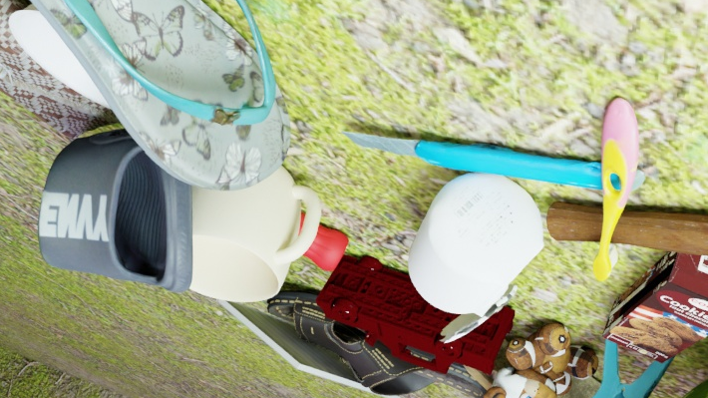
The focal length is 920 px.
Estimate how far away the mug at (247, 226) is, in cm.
71.1
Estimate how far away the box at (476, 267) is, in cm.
64.8
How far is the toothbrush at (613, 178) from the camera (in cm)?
51.9
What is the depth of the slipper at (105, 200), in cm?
64.7
